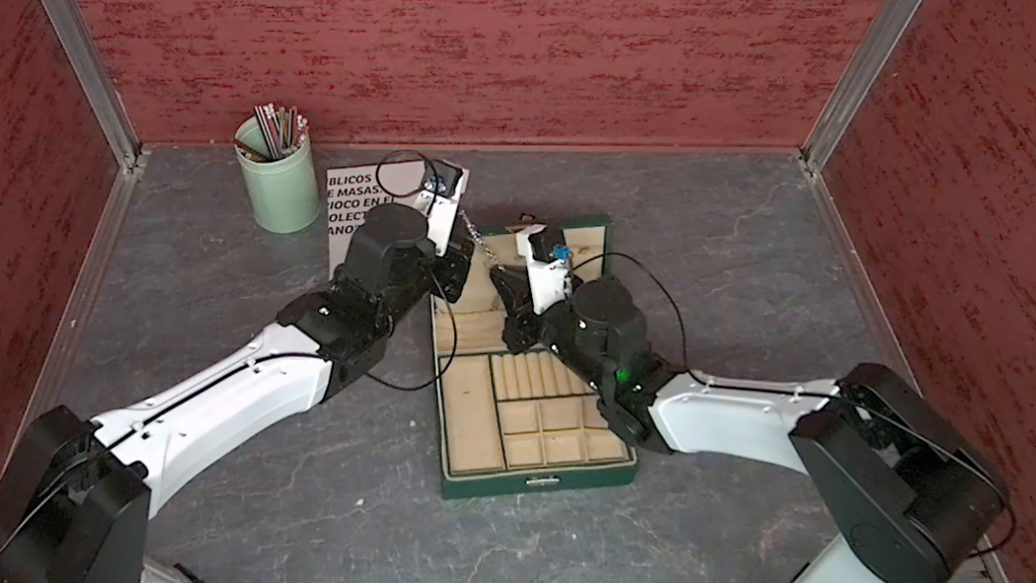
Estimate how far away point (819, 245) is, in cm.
112.4
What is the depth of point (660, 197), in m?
1.18
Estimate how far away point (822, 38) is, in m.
1.10
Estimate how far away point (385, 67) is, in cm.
113.8
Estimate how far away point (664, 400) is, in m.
0.66
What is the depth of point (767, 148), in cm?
126.0
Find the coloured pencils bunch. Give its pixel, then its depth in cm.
(280, 131), 106.3 cm
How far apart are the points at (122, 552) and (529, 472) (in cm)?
49.8
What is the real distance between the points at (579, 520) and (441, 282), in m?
0.35
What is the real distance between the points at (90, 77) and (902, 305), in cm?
127.0
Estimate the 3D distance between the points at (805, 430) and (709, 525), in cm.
42.5
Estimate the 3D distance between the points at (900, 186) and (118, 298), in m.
1.16
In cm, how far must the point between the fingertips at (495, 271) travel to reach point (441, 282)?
15.0
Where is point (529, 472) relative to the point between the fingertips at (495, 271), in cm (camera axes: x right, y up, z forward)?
3.5, -22.7, -5.7
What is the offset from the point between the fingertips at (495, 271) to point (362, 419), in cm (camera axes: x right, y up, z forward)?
-16.9, -19.3, 4.4
